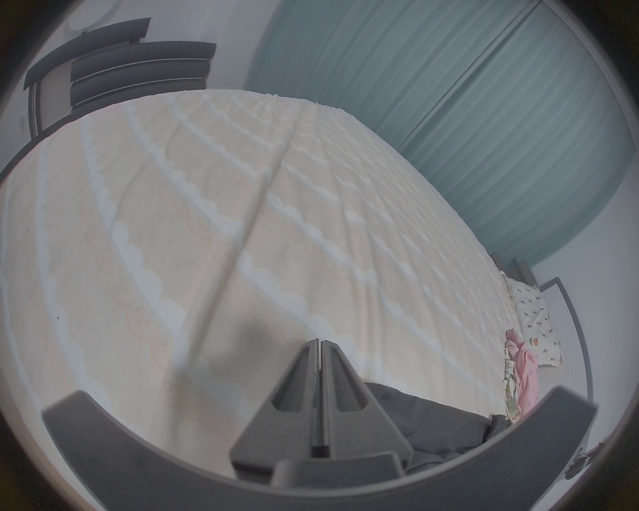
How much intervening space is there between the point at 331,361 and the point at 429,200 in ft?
2.335

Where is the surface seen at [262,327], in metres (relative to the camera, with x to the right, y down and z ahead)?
(-0.039, 0.050, 0.112)

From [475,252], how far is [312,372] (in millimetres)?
935

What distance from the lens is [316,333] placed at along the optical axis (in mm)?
127

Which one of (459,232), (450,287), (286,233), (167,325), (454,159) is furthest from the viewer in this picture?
(454,159)

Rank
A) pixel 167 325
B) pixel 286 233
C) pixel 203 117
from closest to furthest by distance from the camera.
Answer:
pixel 167 325 → pixel 286 233 → pixel 203 117

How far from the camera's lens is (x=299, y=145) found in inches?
11.19

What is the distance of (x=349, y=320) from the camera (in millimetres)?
148

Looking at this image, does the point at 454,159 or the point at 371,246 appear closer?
the point at 371,246

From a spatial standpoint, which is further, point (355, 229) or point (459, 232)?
point (459, 232)

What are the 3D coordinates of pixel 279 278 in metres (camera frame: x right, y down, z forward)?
(-0.032, 0.019, 0.138)

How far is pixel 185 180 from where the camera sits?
142 millimetres

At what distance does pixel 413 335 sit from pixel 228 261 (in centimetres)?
21.0

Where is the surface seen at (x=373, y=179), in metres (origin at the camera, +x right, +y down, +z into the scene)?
(0.128, -0.176, 0.368)

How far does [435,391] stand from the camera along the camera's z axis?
5.83 inches

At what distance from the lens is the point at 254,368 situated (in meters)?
0.095

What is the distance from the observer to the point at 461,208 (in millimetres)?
1107

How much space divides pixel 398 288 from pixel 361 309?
0.250 feet

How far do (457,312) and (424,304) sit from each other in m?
0.122

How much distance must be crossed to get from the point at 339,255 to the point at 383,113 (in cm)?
141.7

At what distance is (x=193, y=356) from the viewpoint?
80 mm

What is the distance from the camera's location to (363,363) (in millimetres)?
130
